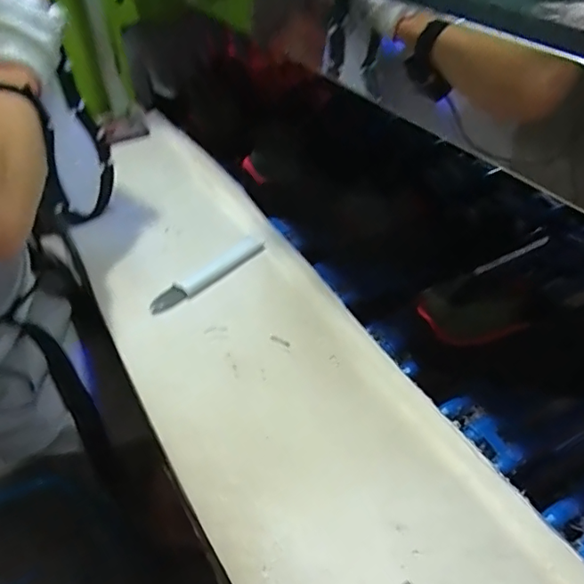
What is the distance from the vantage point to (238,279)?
2.102ft

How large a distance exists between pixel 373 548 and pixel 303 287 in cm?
31.0

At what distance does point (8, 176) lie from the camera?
0.413 meters

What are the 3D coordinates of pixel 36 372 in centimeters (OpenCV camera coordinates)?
(-32.7, 10.3, 69.2)

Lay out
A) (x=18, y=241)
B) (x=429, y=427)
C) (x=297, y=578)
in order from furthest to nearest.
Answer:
(x=429, y=427), (x=18, y=241), (x=297, y=578)

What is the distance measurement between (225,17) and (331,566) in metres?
1.031

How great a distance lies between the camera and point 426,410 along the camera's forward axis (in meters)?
0.506

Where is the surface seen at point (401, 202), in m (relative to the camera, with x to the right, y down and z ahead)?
(0.147, -0.121, 0.733)

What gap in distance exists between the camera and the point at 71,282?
33.60 inches

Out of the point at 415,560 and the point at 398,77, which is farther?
the point at 398,77

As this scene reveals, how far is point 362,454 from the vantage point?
0.471 meters

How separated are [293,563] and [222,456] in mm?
110

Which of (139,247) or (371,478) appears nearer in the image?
(371,478)

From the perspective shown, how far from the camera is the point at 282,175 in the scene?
84.2 cm

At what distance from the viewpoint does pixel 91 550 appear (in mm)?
1006

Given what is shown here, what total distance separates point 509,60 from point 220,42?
652 mm

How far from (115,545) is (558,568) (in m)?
0.860

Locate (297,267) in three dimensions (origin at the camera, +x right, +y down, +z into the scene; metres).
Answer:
(0.007, -0.030, 0.670)

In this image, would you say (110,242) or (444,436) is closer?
(444,436)

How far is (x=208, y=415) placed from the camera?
1.648ft

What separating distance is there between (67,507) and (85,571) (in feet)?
0.399

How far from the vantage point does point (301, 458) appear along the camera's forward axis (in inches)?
18.49

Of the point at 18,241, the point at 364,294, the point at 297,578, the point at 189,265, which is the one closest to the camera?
the point at 297,578
